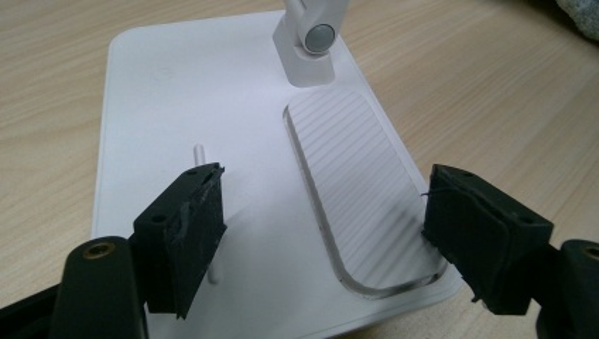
what depth is point x=273, y=157 at
Options: 13.9 cm | 4.6 cm | 2.7 cm | 8.0 cm
13.9 cm
what depth is point x=325, y=202 at
Options: 5.8 cm | 12.1 cm | 2.8 cm | 1.3 cm
12.1 cm
what depth is point x=146, y=76 at
Options: 16.0 cm | 7.6 cm
16.0 cm
what depth is point x=24, y=221 at
Options: 3.0 cm | 6.0 cm | 11.7 cm | 1.6 cm
11.7 cm
what depth is point x=136, y=154 at
Options: 13.4 cm | 25.0 cm | 46.4 cm
13.4 cm
what depth is point x=209, y=122 at
Options: 8.7 cm | 24.5 cm | 41.1 cm | 14.6 cm
14.6 cm
Give the depth of point x=208, y=178 relative to the camera.
Options: 4.4 cm | 8.9 cm | 2.2 cm | 17.8 cm
8.9 cm
Judging from the image, how far is point x=24, y=221 from point x=209, y=122?
Options: 8.1 cm | 13.5 cm
8.1 cm
